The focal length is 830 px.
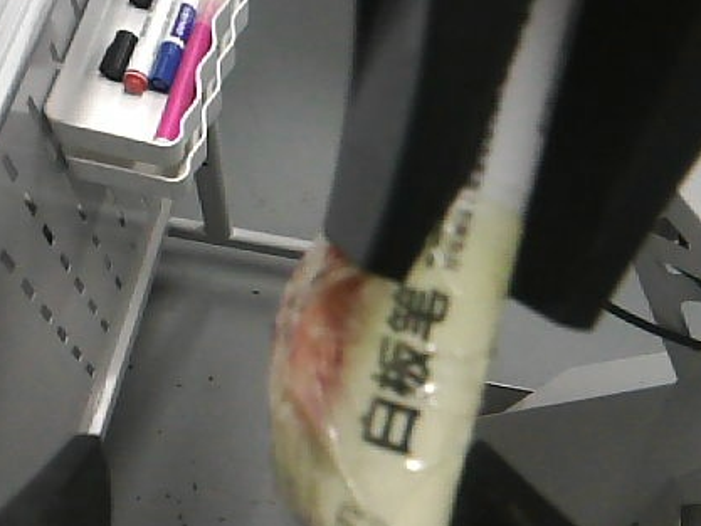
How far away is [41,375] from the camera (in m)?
0.565

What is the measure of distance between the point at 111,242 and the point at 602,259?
0.622 meters

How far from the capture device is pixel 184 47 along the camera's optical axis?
53.3 centimetres

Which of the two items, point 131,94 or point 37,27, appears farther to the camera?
point 131,94

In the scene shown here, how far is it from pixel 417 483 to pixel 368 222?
2.9 centimetres

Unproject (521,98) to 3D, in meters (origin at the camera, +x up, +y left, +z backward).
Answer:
(0.017, -0.018, -0.090)

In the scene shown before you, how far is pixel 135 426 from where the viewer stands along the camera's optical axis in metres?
1.160

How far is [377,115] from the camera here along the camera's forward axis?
86mm

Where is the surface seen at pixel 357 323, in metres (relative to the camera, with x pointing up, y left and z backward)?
(-0.007, -0.001, -0.092)

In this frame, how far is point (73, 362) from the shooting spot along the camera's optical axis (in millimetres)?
632

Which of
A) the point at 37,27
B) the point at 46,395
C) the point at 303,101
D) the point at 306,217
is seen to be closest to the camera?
the point at 37,27

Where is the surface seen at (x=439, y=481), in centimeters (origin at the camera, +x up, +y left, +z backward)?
(-2.4, -1.0, -9.1)

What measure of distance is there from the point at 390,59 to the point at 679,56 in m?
0.028

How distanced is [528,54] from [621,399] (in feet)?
2.004

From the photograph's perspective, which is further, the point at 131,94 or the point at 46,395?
the point at 46,395

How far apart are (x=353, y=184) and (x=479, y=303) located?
0.73 inches

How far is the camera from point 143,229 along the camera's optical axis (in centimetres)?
76.4

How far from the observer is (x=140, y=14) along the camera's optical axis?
545 mm

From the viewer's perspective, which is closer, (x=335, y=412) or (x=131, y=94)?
(x=335, y=412)

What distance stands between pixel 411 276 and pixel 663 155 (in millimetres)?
28

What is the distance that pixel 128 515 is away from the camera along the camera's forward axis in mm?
1110

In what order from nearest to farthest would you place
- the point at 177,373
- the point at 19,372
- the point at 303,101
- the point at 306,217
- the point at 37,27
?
the point at 37,27, the point at 19,372, the point at 177,373, the point at 306,217, the point at 303,101

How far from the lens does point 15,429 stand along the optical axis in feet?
1.761
